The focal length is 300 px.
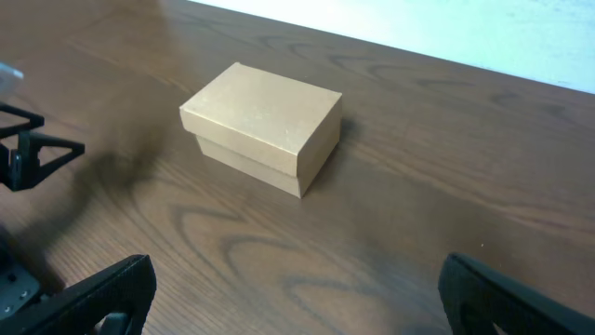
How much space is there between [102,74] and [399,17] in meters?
0.682

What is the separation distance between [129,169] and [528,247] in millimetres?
592

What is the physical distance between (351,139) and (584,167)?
344 mm

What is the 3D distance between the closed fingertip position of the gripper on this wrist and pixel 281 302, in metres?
0.289

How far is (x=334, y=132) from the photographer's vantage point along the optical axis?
45.8cm

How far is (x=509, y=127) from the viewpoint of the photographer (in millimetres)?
506

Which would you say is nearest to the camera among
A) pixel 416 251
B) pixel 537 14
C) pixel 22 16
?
pixel 416 251

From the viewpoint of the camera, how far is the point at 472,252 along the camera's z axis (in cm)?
37.7

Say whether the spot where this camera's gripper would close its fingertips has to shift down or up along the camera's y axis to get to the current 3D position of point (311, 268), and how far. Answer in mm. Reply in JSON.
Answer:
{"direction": "down", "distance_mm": 93}

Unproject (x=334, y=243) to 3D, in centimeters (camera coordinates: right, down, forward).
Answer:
(5.2, 10.1, 39.7)

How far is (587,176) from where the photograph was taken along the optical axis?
0.435 m

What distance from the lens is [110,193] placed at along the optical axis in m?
0.473

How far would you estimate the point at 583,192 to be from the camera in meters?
0.419

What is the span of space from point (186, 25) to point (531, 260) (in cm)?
90.2

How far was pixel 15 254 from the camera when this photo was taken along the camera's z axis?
0.416m

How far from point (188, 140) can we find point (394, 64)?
0.452 metres

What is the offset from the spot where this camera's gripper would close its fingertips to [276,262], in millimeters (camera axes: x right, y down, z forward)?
(-23, 88, 290)

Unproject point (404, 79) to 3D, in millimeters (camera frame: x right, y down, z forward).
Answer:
(223, -175, 609)

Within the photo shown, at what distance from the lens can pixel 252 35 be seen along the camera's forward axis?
2.514 ft

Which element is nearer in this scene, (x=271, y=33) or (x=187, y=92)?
(x=187, y=92)

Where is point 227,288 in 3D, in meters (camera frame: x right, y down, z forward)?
(-0.083, 0.149, 0.369)

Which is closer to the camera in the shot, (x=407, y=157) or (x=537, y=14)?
(x=407, y=157)

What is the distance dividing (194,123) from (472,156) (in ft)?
1.410

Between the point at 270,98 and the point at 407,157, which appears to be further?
the point at 407,157

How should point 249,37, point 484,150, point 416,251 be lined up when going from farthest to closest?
point 249,37, point 484,150, point 416,251

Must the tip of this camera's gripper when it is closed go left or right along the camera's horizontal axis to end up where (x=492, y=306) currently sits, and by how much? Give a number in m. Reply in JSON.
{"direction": "right", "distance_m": 0.047}

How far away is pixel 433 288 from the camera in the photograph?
13.90 inches
